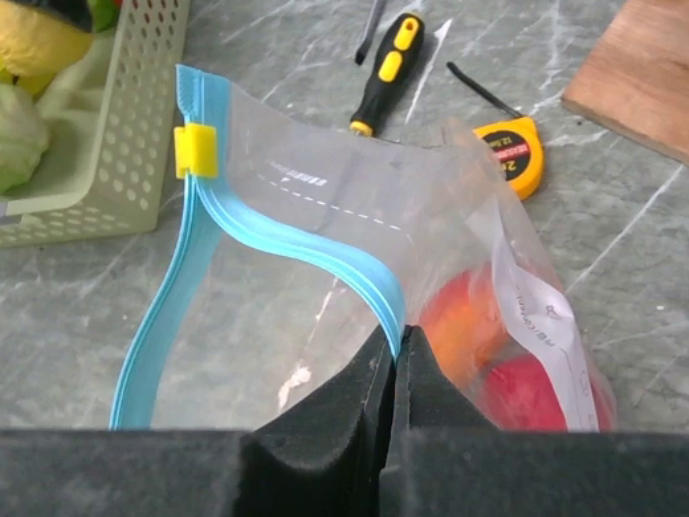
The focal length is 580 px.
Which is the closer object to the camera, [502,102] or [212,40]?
[502,102]

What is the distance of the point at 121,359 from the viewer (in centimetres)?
45.1

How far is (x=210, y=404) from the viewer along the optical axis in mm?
414

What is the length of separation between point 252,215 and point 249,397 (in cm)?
27.8

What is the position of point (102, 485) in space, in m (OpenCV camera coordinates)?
(-0.013, 0.013, 0.033)

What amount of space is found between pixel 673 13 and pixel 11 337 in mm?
560

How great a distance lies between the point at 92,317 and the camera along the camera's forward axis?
471 mm

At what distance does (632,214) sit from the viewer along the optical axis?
36.0 centimetres

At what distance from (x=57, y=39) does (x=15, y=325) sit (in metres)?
0.227

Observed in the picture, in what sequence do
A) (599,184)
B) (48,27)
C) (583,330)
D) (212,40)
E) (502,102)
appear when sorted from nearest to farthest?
1. (583,330)
2. (599,184)
3. (502,102)
4. (48,27)
5. (212,40)

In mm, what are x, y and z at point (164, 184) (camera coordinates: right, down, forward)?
(-144, -60, 490)

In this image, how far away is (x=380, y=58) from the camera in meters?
0.435

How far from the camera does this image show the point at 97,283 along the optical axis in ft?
1.576

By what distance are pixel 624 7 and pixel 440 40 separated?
0.457 ft

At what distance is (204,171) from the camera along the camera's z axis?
158 millimetres

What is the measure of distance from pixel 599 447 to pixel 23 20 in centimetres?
52.7

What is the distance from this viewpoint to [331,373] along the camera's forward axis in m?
0.393

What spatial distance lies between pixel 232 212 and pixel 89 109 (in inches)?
17.77

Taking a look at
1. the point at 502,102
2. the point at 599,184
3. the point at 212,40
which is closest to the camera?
the point at 599,184

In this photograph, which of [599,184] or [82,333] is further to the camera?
[82,333]

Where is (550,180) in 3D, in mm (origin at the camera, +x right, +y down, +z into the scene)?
(143, -54, 386)

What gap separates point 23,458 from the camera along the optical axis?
0.115ft

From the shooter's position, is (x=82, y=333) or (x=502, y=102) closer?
(x=502, y=102)
